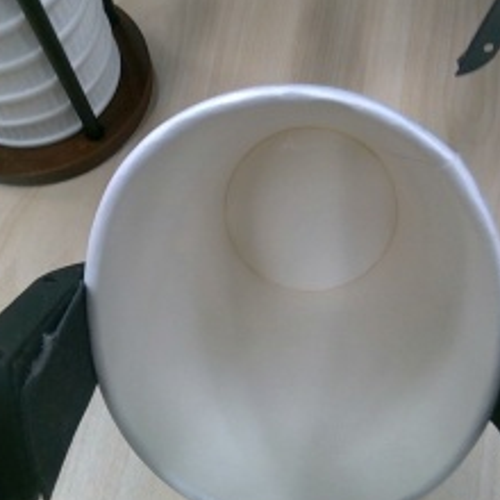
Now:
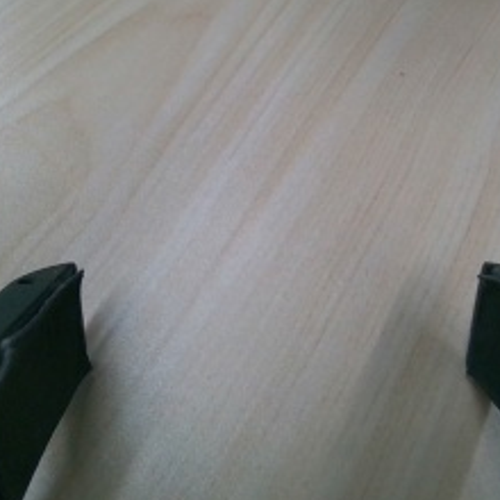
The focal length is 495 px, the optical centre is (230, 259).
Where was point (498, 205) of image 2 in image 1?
out of view
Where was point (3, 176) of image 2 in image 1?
out of view
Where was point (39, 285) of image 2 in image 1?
on the gripper
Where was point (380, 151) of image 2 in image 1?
out of view
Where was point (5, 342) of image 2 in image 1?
on the gripper
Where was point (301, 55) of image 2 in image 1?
out of view
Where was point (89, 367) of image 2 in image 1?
on the gripper
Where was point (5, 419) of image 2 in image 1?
on the gripper
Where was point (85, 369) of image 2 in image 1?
on the gripper
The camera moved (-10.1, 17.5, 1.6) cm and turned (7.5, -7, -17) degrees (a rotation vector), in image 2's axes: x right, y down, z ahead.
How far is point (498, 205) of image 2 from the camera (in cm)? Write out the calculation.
Match in image 1: out of view, so can't triangulate
Depth ≈ 12.3 cm
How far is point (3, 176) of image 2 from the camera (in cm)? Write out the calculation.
Match in image 1: out of view, so can't triangulate
Depth ≈ 12.5 cm
